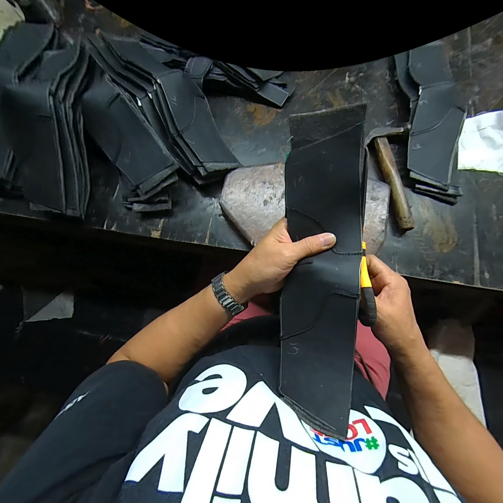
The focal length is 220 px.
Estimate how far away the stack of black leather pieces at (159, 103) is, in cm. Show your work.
Opposite edges: (100, 31), (218, 178)
Physical span ≈ 30.9 cm
Span in pixels = √((218 − 100)² + (178 − 31)²) = 189 px
Depth = focal length × physical span / span in pixels = 220 × 30.9 / 189 = 36.0 cm
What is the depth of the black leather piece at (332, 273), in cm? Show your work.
Opposite edges: (330, 110), (315, 429)
Physical span ≈ 32.9 cm
Span in pixels = √((330 − 315)² + (429 − 110)²) = 319 px
Depth = focal length × physical span / span in pixels = 220 × 32.9 / 319 = 22.7 cm
